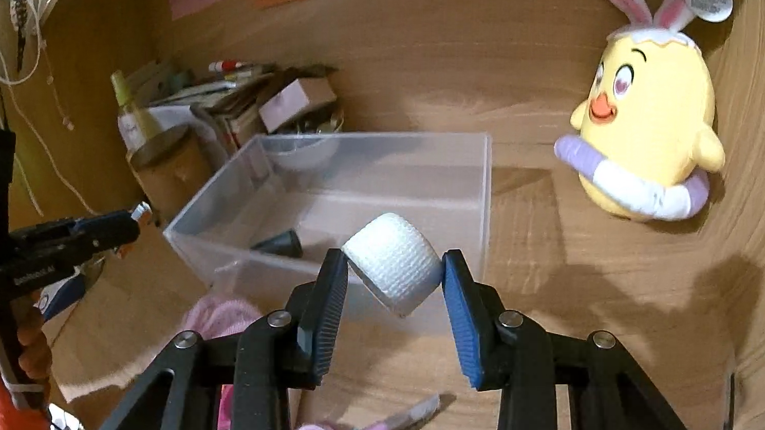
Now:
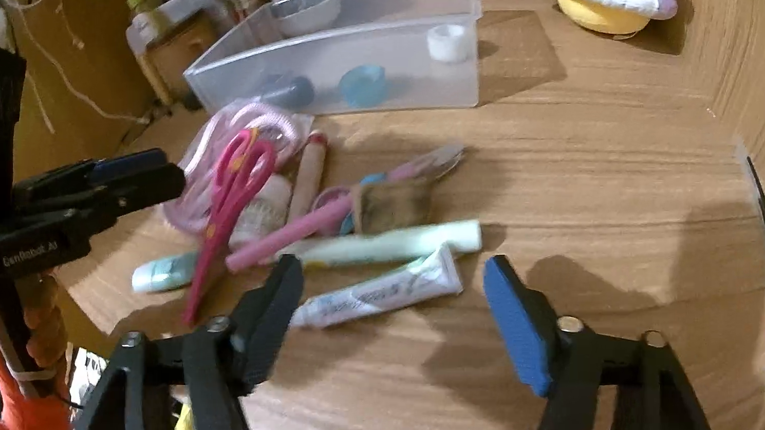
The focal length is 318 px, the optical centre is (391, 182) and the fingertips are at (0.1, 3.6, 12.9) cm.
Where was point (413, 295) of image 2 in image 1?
out of view
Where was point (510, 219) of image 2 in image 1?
out of view
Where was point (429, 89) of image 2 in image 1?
[417, 313]
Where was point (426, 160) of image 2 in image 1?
[402, 417]
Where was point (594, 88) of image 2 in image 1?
[596, 305]
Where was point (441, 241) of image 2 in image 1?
out of view
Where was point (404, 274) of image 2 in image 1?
out of view
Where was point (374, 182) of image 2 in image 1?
out of view
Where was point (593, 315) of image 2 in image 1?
out of view
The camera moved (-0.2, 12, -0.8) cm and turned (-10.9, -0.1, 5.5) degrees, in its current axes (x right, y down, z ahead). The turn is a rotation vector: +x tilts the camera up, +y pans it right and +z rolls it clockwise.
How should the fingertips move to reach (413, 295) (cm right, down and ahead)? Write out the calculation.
In image 1: out of view, so can't triangulate
Estimated depth: about 13.2 cm
Right of the camera: about 1.0 cm
Down from the camera: about 4.9 cm
From the fingertips = (right, down, depth) - fingertips = (1.0, 4.9, 13.2) - (0.1, 3.6, 12.9) = (0.9, 1.3, 0.3) cm
If I closed now, would that point be between the fingertips? maybe
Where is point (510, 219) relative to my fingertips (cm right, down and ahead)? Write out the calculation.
In image 1: out of view, so can't triangulate
Estimated depth: about 15.8 cm
Right of the camera: about 6.3 cm
Down from the camera: about 2.0 cm
From the fingertips = (right, down, depth) - fingertips = (6.3, 2.0, 15.8) - (0.1, 3.6, 12.9) = (6.2, -1.6, 2.9) cm
If I closed now, would that point be between the fingertips? no
